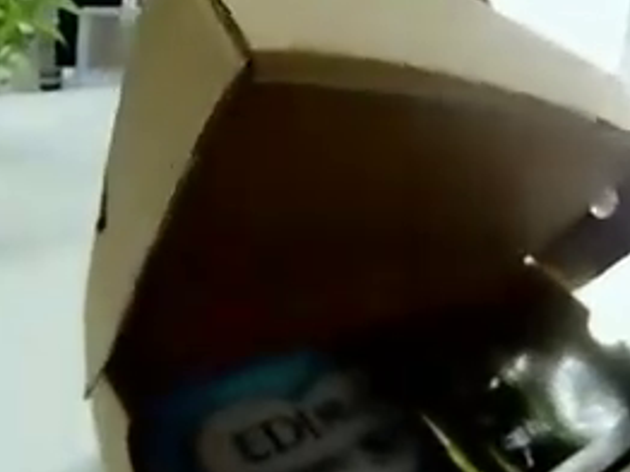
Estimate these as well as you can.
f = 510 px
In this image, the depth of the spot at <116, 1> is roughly 234.6 centimetres.
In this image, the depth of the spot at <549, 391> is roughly 25.6 centimetres.
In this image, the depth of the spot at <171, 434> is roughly 20.2 centimetres.
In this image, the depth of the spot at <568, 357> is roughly 29.3 centimetres.
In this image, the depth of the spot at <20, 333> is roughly 28.4 centimetres.
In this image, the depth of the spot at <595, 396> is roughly 26.4 centimetres.
